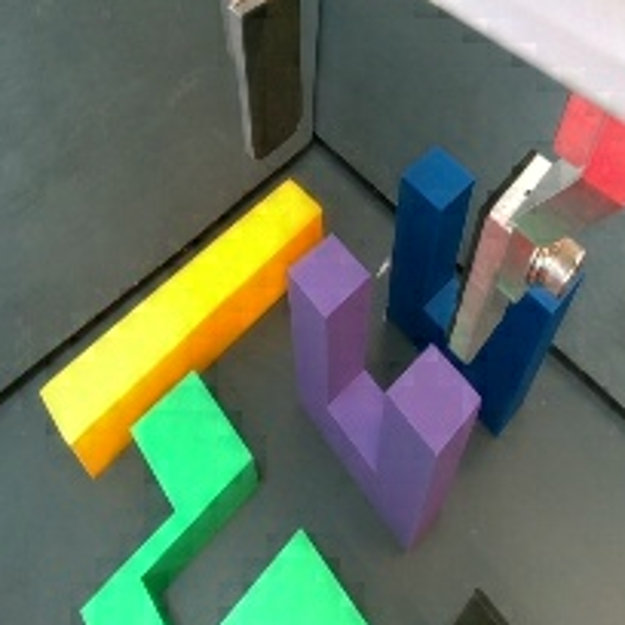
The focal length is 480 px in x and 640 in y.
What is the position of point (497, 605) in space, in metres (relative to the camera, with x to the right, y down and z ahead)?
(0.102, 0.121, 0.258)

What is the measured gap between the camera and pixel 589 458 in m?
0.294

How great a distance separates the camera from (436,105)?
370 mm

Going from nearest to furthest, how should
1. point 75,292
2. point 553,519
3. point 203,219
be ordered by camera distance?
point 553,519
point 75,292
point 203,219

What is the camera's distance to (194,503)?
0.260m

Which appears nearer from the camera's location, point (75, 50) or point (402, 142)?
point (75, 50)

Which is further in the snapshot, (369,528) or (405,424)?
(369,528)

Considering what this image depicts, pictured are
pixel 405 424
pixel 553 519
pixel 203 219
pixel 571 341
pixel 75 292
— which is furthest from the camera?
pixel 203 219

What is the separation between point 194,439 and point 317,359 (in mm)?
81

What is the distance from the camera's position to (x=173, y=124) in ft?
1.220

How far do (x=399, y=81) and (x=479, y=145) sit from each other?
8.0 centimetres

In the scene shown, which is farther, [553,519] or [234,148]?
[234,148]

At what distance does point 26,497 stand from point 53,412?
0.051 meters

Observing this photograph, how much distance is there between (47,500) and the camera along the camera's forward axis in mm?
294

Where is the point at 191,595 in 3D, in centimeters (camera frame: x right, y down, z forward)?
(-6.7, 11.8, 26.7)

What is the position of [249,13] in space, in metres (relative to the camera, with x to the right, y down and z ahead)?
(-0.016, -0.056, 0.120)

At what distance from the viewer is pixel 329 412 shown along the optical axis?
0.917 ft

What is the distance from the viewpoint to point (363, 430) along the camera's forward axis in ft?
0.888

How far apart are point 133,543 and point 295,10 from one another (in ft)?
0.801

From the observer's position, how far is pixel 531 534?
274mm

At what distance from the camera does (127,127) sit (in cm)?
35.5

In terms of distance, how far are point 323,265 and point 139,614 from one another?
0.157 m
